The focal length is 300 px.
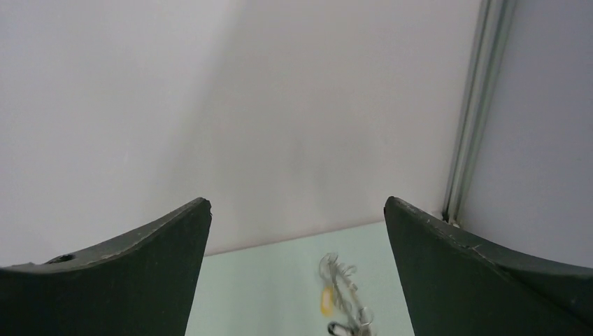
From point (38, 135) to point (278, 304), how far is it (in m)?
0.505

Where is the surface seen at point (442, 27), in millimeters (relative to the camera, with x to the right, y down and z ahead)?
(219, -217, 456)

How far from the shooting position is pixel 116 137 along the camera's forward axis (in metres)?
0.499

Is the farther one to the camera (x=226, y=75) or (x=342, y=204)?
(x=342, y=204)

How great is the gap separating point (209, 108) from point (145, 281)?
435 millimetres

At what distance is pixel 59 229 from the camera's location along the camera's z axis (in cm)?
60.0

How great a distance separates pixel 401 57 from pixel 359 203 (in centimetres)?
30.9

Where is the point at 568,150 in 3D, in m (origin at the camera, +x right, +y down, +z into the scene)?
(0.338, -0.024, 0.374)

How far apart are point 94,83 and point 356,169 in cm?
46.5

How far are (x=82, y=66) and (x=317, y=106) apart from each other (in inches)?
14.05

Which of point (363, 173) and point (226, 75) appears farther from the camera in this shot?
point (363, 173)

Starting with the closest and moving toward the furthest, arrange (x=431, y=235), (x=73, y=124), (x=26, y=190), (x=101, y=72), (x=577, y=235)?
(x=431, y=235)
(x=577, y=235)
(x=101, y=72)
(x=73, y=124)
(x=26, y=190)

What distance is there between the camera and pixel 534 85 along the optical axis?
1.330 ft

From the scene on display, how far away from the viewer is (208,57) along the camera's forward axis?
442 millimetres

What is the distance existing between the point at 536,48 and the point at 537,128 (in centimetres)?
10.6

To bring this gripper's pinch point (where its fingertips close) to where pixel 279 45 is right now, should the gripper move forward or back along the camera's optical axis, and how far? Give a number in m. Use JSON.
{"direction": "forward", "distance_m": 0.295}

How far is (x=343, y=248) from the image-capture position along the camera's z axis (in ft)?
2.147

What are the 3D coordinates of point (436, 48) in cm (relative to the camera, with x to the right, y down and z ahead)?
(21.8, -19.1, 47.5)

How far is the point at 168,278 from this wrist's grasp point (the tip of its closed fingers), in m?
0.068

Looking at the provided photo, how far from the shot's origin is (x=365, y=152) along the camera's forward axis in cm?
57.6

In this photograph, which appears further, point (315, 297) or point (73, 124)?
point (315, 297)

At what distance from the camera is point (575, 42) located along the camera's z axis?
0.340 meters

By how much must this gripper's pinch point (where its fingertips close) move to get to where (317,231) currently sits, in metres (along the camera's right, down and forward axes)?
(0.044, 0.125, 0.541)

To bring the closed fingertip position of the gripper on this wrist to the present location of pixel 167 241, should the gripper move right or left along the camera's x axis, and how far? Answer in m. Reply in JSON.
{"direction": "left", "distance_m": 0.043}

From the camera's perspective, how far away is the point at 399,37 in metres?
0.458

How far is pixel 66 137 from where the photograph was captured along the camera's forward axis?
19.24 inches

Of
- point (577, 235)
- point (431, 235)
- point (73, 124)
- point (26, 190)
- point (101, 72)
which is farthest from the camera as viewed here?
point (26, 190)
